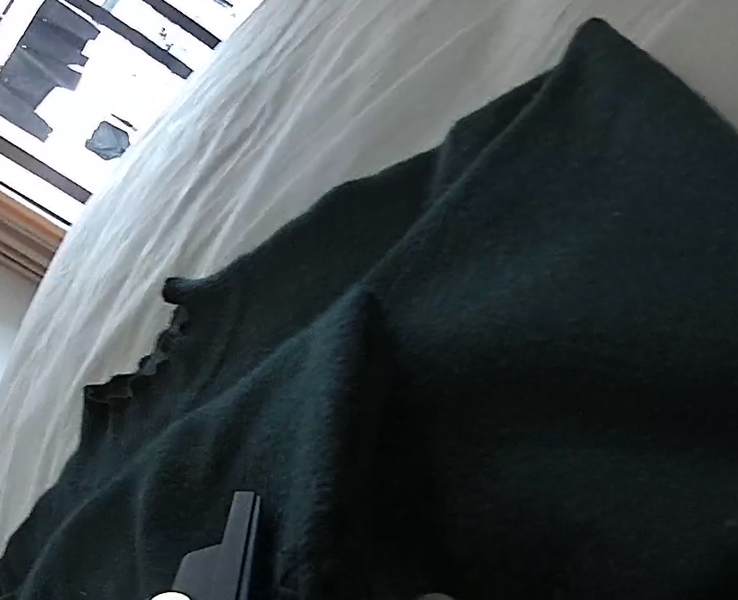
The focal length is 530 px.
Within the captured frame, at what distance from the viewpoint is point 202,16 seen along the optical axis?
6.883 feet

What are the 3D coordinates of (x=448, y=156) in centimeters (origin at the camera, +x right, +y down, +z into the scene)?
(2.8, -5.0, 17.8)

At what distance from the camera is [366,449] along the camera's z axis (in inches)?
4.46

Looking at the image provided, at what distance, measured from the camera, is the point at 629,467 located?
8.7 centimetres

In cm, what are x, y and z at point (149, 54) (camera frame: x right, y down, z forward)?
(-95.4, -115.8, 209.7)

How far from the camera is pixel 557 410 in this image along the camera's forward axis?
0.329 ft

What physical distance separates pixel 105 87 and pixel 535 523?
107.08 inches

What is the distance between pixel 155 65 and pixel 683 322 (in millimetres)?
2611

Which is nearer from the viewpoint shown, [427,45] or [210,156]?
[427,45]

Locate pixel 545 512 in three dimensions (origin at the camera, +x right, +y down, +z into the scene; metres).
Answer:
(0.035, 0.039, 0.092)

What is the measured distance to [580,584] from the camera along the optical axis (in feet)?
0.27

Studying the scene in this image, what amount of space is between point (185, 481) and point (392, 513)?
3.25 inches

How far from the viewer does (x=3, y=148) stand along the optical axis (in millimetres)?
2071

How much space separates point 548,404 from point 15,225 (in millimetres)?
2485

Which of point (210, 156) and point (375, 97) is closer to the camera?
point (375, 97)

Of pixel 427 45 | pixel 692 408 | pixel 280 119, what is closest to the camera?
pixel 692 408

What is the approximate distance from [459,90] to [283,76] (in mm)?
317

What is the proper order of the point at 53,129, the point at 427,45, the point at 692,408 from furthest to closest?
the point at 53,129 → the point at 427,45 → the point at 692,408

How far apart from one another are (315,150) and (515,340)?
0.26m

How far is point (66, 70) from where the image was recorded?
2107 millimetres

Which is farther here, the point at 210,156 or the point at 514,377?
the point at 210,156

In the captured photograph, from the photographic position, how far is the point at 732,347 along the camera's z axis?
0.263 ft

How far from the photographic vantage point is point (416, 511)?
0.11m
